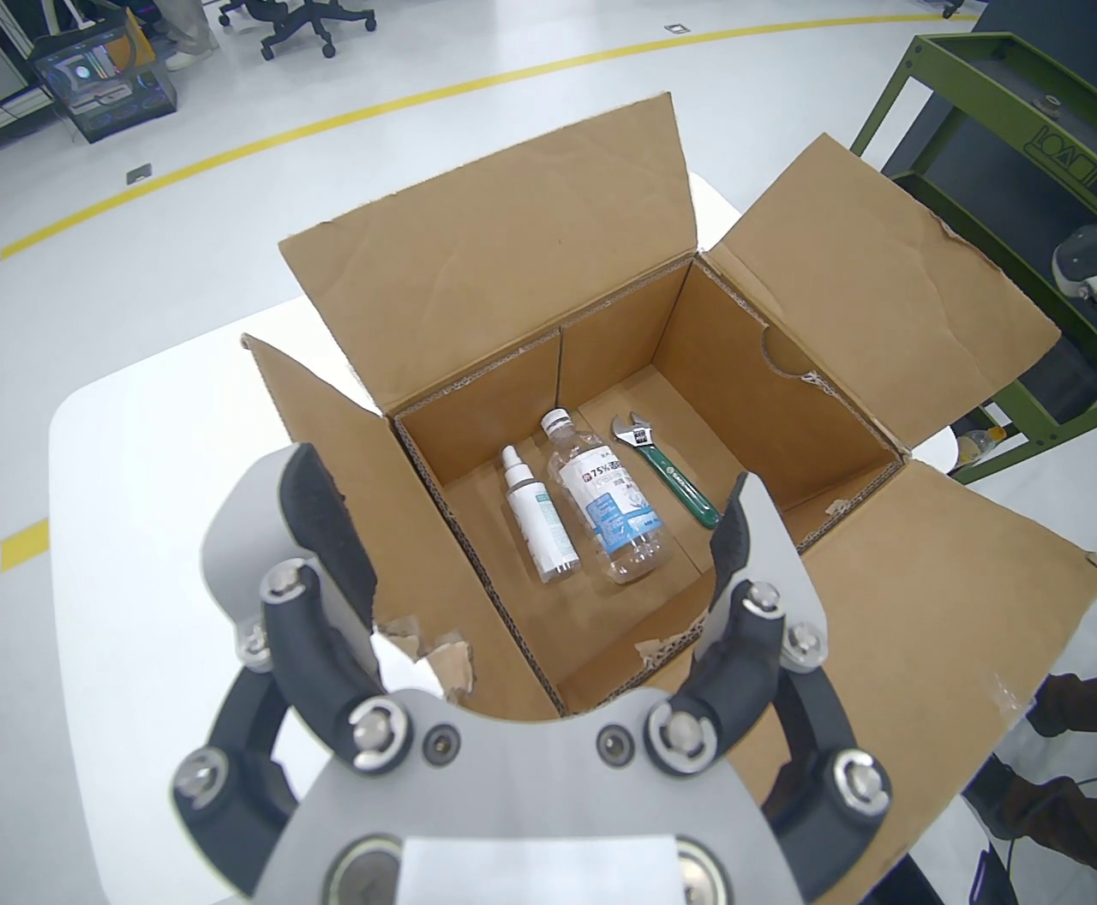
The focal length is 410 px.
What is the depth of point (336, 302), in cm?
23.4
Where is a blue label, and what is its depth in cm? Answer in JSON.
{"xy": [609, 504], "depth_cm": 34.3}
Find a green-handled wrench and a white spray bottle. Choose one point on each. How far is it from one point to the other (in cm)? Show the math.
Green-handled wrench: pixel (679, 482), depth ≈ 38.5 cm
White spray bottle: pixel (537, 522), depth ≈ 34.9 cm
Gap across the image ≈ 13.7 cm
Depth gap = 38.5 - 34.9 = 3.6 cm
Distance = √(gap across the image² + depth gap²) = √(13.7² + 3.6²) = 14.2 cm
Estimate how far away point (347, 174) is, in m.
1.633
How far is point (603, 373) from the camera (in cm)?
39.4
